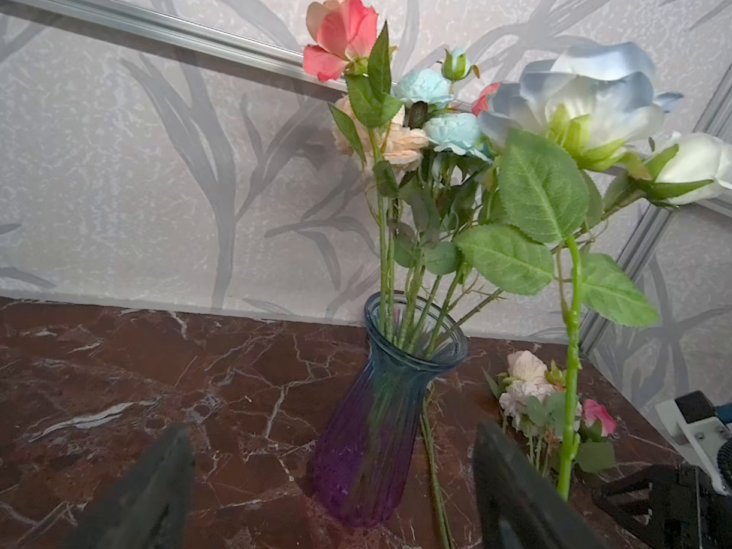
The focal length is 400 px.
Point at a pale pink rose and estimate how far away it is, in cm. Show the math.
Location: (340, 21)
Opposite edges: (303, 54), (371, 7)
Size in pixels = √((371 - 303)² + (54 - 7)²) = 83 px
Physical size ≈ 7.0 cm
Distance from the camera = focal length × physical size / size in pixels = 400 × 7.0 / 83 = 33.7 cm
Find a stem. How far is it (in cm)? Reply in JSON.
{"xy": [443, 521], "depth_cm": 45.8}
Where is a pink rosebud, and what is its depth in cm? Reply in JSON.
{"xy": [595, 413], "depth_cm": 62.7}
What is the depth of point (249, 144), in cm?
60.2
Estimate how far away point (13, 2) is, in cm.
47.2
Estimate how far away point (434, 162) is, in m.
0.407
